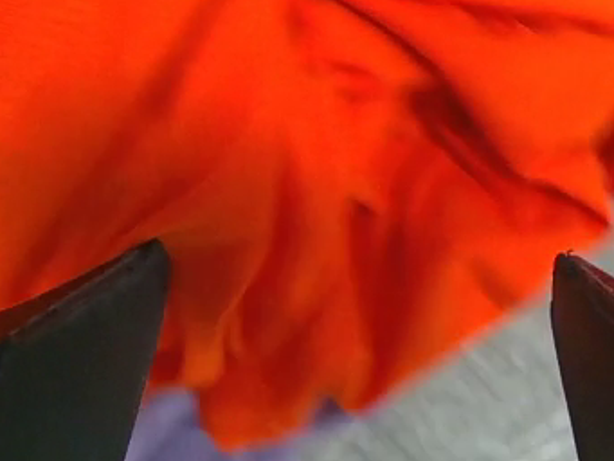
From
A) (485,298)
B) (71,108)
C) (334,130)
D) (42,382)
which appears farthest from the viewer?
(485,298)

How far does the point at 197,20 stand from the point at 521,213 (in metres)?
0.12

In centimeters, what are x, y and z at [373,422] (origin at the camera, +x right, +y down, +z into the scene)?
(3.2, 9.0, 33.6)

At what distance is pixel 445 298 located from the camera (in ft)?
0.70

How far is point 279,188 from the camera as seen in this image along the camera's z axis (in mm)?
165

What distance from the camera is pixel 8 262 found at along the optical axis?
154mm

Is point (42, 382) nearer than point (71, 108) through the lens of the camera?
Yes

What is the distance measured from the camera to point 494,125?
19.2 cm

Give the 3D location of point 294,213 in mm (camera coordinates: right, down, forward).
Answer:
(-3, -4, 169)

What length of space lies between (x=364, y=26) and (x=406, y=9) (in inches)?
0.46

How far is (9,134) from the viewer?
5.67 inches

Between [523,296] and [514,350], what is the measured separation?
5.54 inches

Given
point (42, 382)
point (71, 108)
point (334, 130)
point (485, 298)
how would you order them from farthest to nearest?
point (485, 298)
point (334, 130)
point (71, 108)
point (42, 382)

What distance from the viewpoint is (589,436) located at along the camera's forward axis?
0.389 feet

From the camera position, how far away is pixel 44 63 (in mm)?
142

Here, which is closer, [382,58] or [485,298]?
[382,58]

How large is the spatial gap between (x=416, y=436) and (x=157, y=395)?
0.17 m

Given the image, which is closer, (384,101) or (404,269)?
(384,101)

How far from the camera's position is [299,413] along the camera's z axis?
0.19 meters

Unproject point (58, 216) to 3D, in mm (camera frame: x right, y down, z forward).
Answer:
(-51, -3, 153)

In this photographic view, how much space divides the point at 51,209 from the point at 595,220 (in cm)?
16.0

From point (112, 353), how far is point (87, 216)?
0.04 metres

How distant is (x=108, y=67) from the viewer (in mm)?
144
